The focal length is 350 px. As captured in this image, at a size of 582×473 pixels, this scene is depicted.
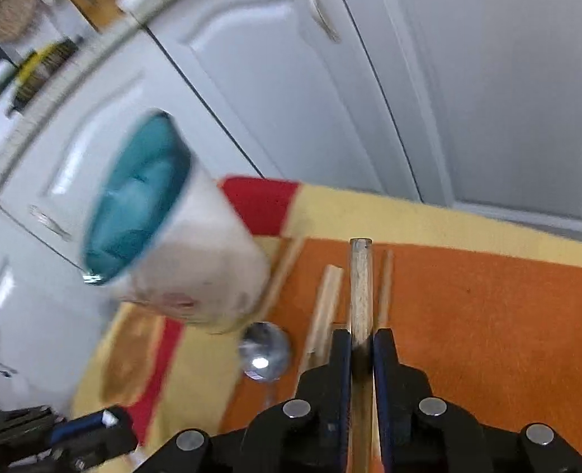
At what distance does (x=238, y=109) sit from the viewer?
0.74 meters

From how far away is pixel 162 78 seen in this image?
0.67 meters

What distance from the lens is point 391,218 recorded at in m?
0.25

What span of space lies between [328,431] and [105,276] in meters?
0.17

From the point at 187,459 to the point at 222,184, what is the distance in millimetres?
368

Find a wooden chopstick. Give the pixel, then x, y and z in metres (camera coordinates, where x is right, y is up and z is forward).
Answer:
(362, 282), at (0.025, -0.016, 0.119)

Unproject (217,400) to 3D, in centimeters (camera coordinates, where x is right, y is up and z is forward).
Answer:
(-6.0, -12.3, 23.9)

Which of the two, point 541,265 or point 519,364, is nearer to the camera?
point 519,364

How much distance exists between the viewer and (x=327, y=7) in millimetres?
411

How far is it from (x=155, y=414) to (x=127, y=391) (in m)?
0.06

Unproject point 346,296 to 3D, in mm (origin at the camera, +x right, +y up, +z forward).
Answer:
(38, -41, 232)

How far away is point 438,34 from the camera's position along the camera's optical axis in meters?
0.37

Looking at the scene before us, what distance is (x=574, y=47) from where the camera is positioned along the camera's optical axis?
0.26 m

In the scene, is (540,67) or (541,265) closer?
(541,265)

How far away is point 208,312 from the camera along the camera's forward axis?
9.53 inches

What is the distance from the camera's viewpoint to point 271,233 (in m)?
0.31

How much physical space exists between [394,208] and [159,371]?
0.25 m
